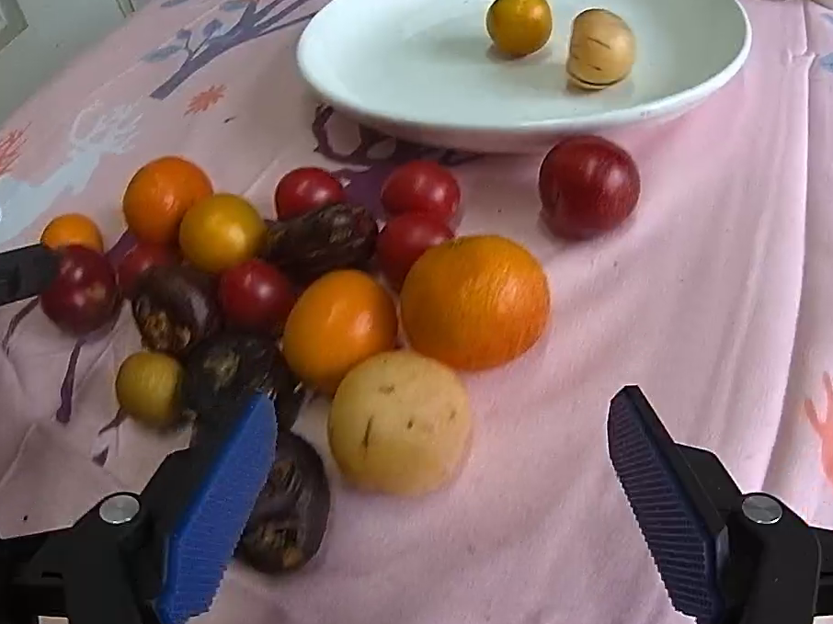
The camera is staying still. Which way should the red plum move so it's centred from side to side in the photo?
left

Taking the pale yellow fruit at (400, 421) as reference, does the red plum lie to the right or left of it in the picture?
right

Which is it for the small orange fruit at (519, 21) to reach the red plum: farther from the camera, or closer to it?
closer

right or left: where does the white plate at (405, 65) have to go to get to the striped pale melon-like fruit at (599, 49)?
right

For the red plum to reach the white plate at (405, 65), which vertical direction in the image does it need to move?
up

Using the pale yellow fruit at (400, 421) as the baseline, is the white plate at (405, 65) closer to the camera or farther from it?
farther

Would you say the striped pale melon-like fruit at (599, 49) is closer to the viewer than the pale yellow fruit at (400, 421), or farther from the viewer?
farther

